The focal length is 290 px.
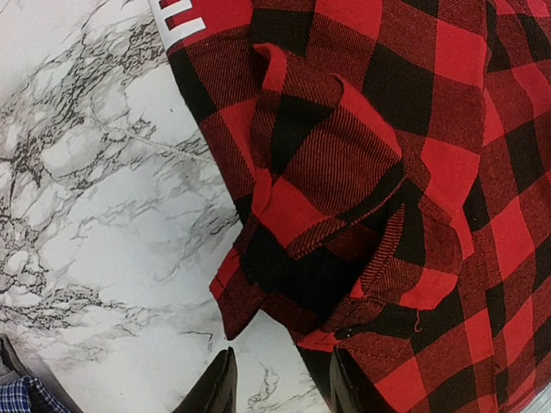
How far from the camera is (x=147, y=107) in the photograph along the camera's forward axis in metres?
0.12

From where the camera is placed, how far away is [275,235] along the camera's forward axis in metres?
0.11

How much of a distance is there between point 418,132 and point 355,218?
68mm

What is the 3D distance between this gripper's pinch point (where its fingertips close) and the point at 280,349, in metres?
0.05

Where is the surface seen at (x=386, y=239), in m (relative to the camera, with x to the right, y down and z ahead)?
(0.038, 0.010, 0.100)

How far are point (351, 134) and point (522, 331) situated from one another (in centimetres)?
20.3

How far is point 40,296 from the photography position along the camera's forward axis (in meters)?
0.12

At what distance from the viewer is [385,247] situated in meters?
0.10

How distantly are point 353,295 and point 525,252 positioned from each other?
0.14 metres

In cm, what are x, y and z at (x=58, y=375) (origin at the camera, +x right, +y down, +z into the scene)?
(-13.9, 10.2, 12.5)

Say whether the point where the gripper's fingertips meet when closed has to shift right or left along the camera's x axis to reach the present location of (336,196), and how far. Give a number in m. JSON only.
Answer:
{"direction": "right", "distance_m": 0.019}

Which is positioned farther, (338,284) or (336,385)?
(338,284)

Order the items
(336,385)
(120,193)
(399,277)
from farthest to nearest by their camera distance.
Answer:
(120,193)
(399,277)
(336,385)

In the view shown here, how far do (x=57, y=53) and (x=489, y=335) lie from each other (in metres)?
0.31

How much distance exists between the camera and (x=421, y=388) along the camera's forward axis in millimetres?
143

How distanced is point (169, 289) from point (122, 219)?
4.0 centimetres

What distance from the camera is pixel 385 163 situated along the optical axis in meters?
0.10

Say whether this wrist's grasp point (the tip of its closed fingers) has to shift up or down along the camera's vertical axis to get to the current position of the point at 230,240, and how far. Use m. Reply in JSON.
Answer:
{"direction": "up", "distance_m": 0.040}

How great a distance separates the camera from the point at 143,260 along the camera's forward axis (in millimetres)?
128

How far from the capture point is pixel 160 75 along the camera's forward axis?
0.401 ft

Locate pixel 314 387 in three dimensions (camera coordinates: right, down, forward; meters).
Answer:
(0.019, 0.099, 0.143)

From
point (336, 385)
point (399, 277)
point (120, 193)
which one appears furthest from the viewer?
point (120, 193)

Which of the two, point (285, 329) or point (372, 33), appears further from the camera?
point (285, 329)

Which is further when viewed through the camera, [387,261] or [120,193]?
[120,193]

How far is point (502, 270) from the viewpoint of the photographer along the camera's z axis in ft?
0.47

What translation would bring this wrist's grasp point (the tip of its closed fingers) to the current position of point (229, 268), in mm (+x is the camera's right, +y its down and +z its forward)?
(-23, -29, 30)

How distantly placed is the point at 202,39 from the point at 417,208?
0.403 feet
